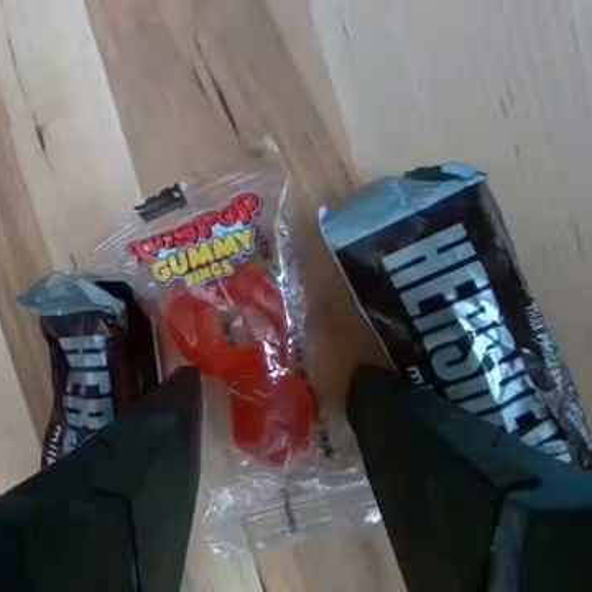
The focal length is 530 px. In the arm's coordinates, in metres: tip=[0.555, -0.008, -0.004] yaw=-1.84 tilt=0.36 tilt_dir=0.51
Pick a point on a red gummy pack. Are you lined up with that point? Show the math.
Red gummy pack: at (235, 356)
Going straight down, the gripper lands at: (287, 388)
Offset right in the image ≈ -0.008 m
Offset up in the image ≈ 0.009 m
Image right, in the arm's axes = (cos(yaw), sin(yaw)) = (cos(-1.84), sin(-1.84)) = (-0.266, -0.964)
Image up, in the arm's axes = (-sin(yaw), cos(yaw)) = (0.964, -0.266)
Move = offset right × image right + offset up × image up = -0.008 × (-0.266, -0.964) + 0.009 × (0.964, -0.266) = (0.011, 0.005) m
New position = tip + move = (0.555, -0.008) + (0.011, 0.005) = (0.566, -0.003) m
Distance to move = √(0.011² + 0.005²) = 0.012 m
Lined up (within 0.02 m)? 0.012 < 0.02, so yes
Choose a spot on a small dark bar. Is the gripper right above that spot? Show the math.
Small dark bar: at (92, 370)
Going straight down, the gripper lands at: (287, 388)
Offset right in the image ≈ -0.034 m
Offset up in the image ≈ 0.006 m
Image right, in the arm's axes = (cos(yaw), sin(yaw)) = (cos(-1.84), sin(-1.84)) = (-0.266, -0.964)
Image up, in the arm's axes = (-sin(yaw), cos(yaw)) = (0.964, -0.266)
Move = offset right × image right + offset up × image up = -0.034 × (-0.266, -0.964) + 0.006 × (0.964, -0.266) = (0.015, 0.031) m
New position = tip + move = (0.555, -0.008) + (0.015, 0.031) = (0.570, 0.023) m
Distance to move = √(0.015² + 0.031²) = 0.034 m
Lined up (within 0.02 m)? 0.034 ≥ 0.02, so no
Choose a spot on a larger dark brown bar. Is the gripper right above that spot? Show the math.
Larger dark brown bar: at (474, 313)
Going straight down, the gripper lands at: (287, 388)
Offset right in the image ≈ 0.031 m
Offset up in the image ≈ 0.019 m
Image right, in the arm's axes = (cos(yaw), sin(yaw)) = (cos(-1.84), sin(-1.84)) = (-0.266, -0.964)
Image up, in the arm's axes = (-sin(yaw), cos(yaw)) = (0.964, -0.266)
Move = offset right × image right + offset up × image up = 0.031 × (-0.266, -0.964) + 0.019 × (0.964, -0.266) = (0.010, -0.035) m
New position = tip + move = (0.555, -0.008) + (0.010, -0.035) = (0.565, -0.043) m
Distance to move = √(0.010² + (-0.035)²) = 0.036 m
Lined up (within 0.02 m)? 0.036 ≥ 0.02, so no
